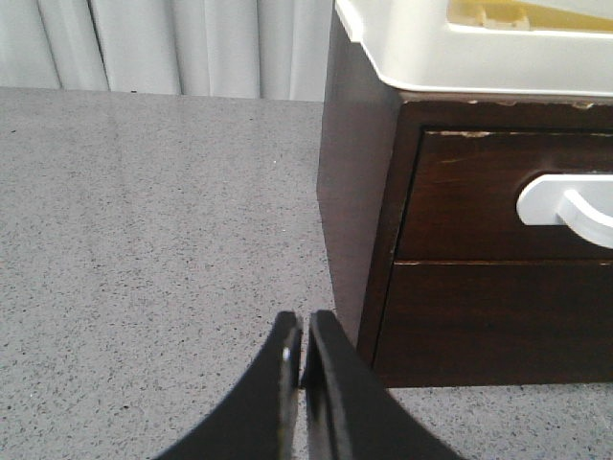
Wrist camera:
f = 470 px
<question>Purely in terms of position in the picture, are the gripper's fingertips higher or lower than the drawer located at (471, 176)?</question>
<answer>lower</answer>
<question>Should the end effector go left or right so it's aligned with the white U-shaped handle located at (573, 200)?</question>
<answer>right</answer>
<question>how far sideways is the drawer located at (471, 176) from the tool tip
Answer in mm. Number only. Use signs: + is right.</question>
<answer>83</answer>
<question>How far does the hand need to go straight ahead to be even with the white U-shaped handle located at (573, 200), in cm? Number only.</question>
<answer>12.2</answer>
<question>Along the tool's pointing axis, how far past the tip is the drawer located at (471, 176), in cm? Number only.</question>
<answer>12.7</answer>
